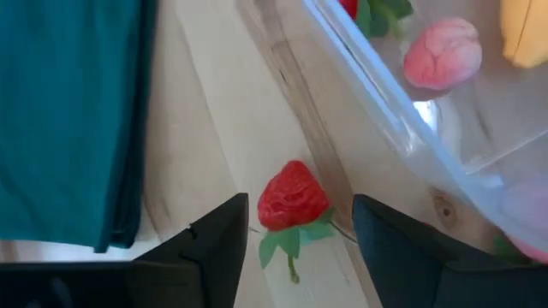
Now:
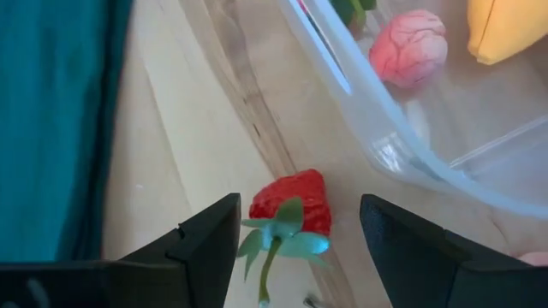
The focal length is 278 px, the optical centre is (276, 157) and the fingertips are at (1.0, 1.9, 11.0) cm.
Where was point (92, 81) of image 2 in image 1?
[130, 26]
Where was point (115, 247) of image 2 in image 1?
[154, 182]
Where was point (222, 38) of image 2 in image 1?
out of view
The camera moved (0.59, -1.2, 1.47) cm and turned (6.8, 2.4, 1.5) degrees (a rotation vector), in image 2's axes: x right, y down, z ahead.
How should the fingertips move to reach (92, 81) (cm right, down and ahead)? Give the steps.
In image 1: (130, 26)
Lens distortion: small
With the camera's turn undone = (130, 26) rotated by (-6.8, -2.4, -1.5) degrees = (119, 66)
Disparity in x = 119 - 92 = 27 px
Pixels from centre = 119 - 276 = -157 px
Depth = (focal length · move right - pixels from centre · move ahead) / disparity = (278 · 0.59 - (-157) · 1.47) / 27 = (164.02 - (-230.79)) / 27 = 394.81 / 27 = 14.6 cm
Right of the camera = (x - centre x) · depth / focal length = (92 - 276) · 14.6 / 278 = -9.7 cm
Down from the camera = (y - centre y) · depth / focal length = (81 - 157) · 14.6 / 278 = -4.0 cm
From the fingertips = (right, down, depth) - fingertips = (-9.7, -4.0, 14.6) - (1.0, 1.9, 11.0) = (-10.7, -5.9, 3.6) cm
Would the fingertips close on that exact spot? no
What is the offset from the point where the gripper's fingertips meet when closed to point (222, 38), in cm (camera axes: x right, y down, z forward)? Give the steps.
In image 1: out of view, so can't triangulate
Depth ≈ 14.7 cm
Right of the camera = (x - centre x) · depth / focal length = (222 - 276) · 14.7 / 278 = -2.9 cm
Down from the camera = (y - centre y) · depth / focal length = (38 - 157) · 14.7 / 278 = -6.3 cm
From the fingertips = (right, down, depth) - fingertips = (-2.9, -6.3, 14.7) - (1.0, 1.9, 11.0) = (-3.9, -8.2, 3.7) cm
Would the fingertips close on that exact spot? no
